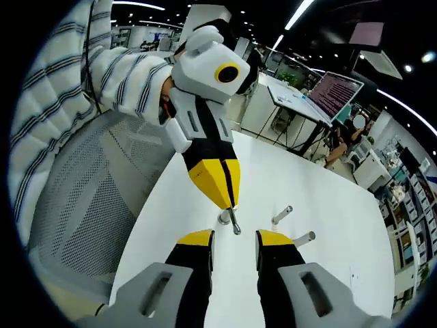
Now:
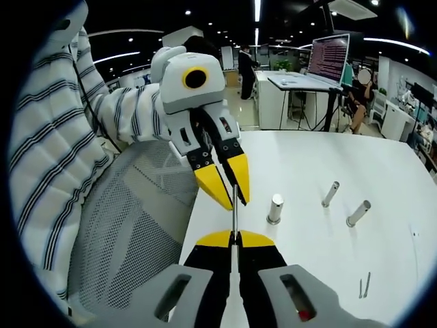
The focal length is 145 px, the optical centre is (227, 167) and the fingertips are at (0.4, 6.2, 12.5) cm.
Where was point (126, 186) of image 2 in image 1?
[100, 145]
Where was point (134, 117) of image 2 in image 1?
[122, 84]
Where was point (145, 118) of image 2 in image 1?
[134, 90]
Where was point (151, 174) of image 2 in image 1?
[122, 140]
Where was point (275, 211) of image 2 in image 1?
[227, 214]
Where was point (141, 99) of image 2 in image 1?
[137, 68]
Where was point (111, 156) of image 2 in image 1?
[94, 113]
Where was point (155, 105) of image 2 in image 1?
[152, 79]
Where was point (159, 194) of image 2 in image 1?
[125, 162]
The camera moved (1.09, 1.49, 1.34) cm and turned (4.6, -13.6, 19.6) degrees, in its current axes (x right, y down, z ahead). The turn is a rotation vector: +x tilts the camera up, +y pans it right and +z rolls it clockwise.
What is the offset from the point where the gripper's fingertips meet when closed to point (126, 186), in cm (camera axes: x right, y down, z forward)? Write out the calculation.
Match in image 1: (100, 145)
Lens distortion: too large to triangulate
Depth by eye ≈ 21.8 cm
Right of the camera ≈ -18.6 cm
Down from the camera ≈ 3.5 cm
From the fingertips = (right, down, depth) − fingertips = (-18.6, 3.5, 21.8) − (0.4, 6.2, 12.5) = (-19.0, -2.7, 9.3) cm
Between the fingers? no
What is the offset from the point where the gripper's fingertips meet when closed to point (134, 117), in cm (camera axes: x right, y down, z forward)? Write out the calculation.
Match in image 1: (122, 84)
Lens distortion: too large to triangulate
Depth by eye ≈ 21.2 cm
Right of the camera ≈ -16.9 cm
Down from the camera ≈ -8.9 cm
From the fingertips = (right, down, depth) − fingertips = (-16.9, -8.9, 21.2) − (0.4, 6.2, 12.5) = (-17.3, -15.1, 8.7) cm
Between the fingers? no
